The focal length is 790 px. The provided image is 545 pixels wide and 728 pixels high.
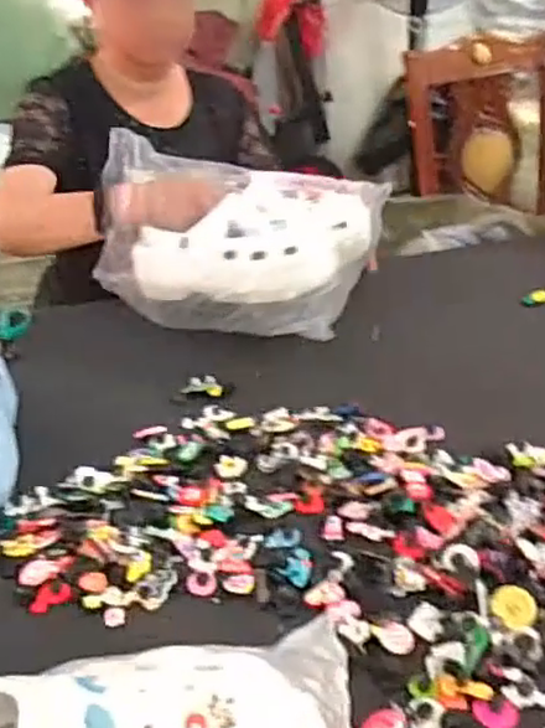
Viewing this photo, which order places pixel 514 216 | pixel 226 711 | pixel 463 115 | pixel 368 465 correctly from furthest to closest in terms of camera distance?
pixel 463 115, pixel 514 216, pixel 368 465, pixel 226 711

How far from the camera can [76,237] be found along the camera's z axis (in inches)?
40.32

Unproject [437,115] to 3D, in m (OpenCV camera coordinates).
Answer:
(0.385, -0.577, 1.830)

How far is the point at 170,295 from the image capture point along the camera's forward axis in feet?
3.10

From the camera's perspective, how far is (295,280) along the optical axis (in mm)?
873

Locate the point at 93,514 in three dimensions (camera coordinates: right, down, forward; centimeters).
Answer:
(-15.6, 13.1, 68.5)

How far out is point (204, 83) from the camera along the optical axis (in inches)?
52.67

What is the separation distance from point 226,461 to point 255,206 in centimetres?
35.8

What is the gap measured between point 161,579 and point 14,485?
0.634ft

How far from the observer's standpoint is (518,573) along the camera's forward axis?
572mm

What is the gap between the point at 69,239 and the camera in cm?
101.3

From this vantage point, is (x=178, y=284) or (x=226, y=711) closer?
(x=226, y=711)

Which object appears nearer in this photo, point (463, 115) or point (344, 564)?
point (344, 564)

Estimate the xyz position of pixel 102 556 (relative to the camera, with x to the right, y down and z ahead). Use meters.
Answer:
(-0.137, 0.154, 0.632)

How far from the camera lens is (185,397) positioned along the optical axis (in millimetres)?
859

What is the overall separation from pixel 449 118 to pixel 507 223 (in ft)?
1.44

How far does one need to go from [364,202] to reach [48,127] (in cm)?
48.3

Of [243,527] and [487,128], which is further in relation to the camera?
[487,128]

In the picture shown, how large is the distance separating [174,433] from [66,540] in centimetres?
17.4

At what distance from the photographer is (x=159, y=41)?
1183mm

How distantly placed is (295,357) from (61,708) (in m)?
0.56

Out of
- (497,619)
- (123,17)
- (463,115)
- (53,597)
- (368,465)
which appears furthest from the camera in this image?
(463,115)

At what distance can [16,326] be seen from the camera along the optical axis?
1046 millimetres
